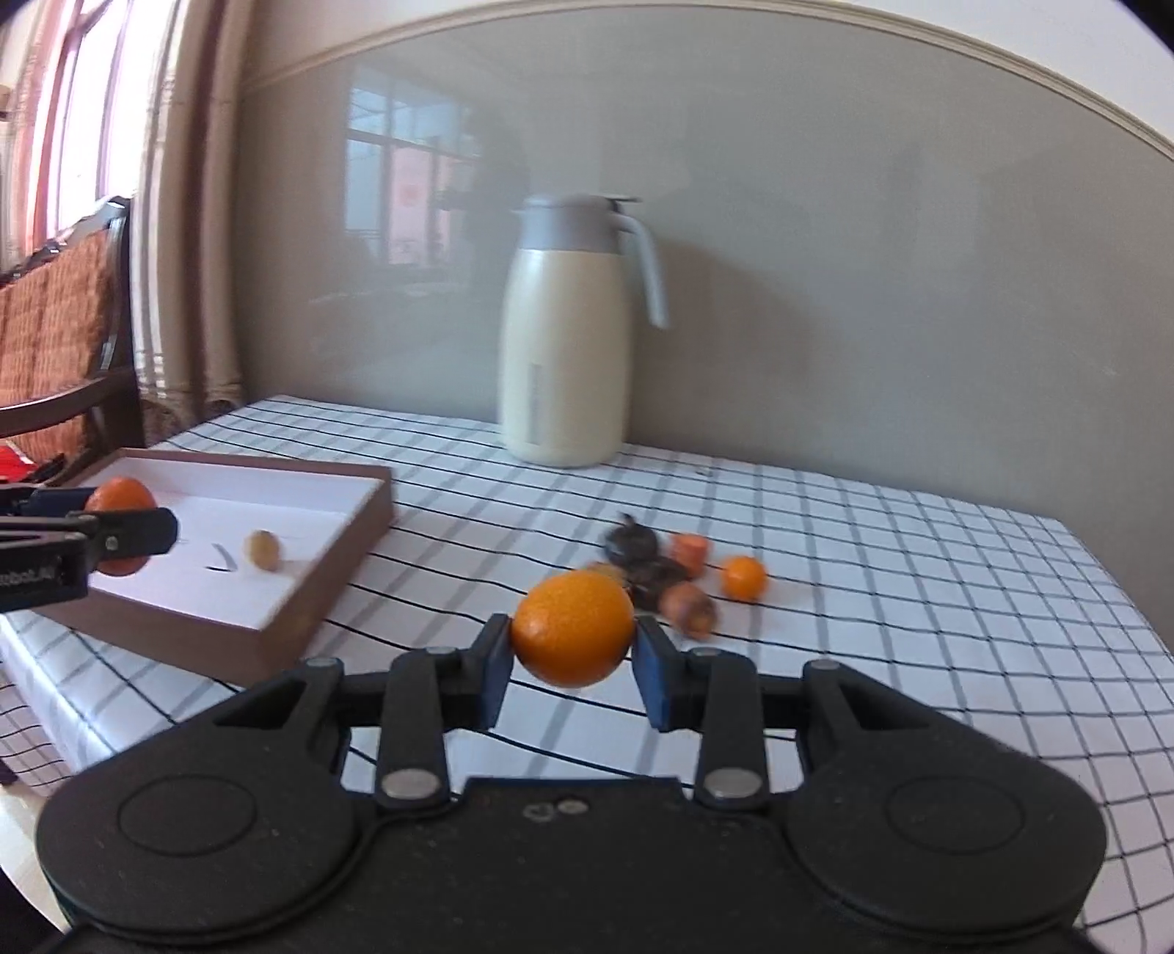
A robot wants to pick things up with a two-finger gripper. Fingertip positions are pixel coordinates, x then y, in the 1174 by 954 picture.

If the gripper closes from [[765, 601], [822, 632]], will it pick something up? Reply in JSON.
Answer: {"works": false, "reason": "misses"}

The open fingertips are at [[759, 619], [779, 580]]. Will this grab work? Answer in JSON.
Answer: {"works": false, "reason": "slips"}

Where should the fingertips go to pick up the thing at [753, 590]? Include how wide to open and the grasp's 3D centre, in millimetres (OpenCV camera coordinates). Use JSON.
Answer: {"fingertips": [[718, 575], [771, 603]], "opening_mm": 47, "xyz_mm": [118, 62, 366]}

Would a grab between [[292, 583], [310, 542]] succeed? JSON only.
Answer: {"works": false, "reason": "misses"}

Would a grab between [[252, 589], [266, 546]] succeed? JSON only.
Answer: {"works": true}

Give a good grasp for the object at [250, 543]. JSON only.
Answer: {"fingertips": [[227, 569], [308, 554]]}

